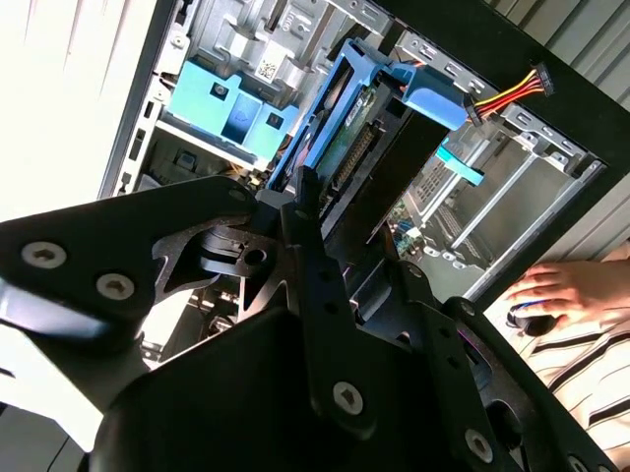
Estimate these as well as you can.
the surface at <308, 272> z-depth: 9 cm
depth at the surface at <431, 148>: 13 cm
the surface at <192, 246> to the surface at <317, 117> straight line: 10 cm
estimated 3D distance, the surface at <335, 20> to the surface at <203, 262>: 21 cm
